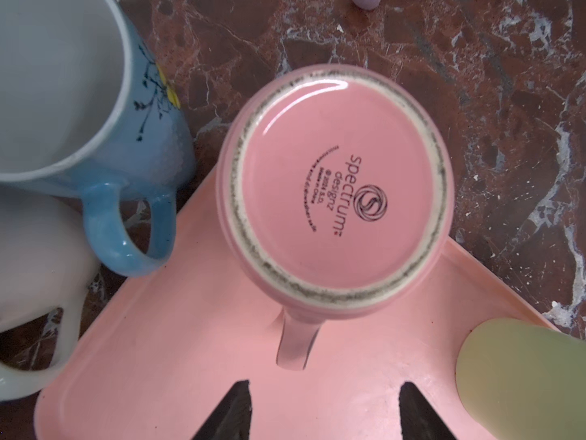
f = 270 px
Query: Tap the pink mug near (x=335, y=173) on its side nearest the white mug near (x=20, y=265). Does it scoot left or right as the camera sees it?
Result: Right.
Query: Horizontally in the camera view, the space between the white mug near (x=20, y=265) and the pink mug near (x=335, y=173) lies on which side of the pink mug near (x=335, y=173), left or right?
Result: Left.
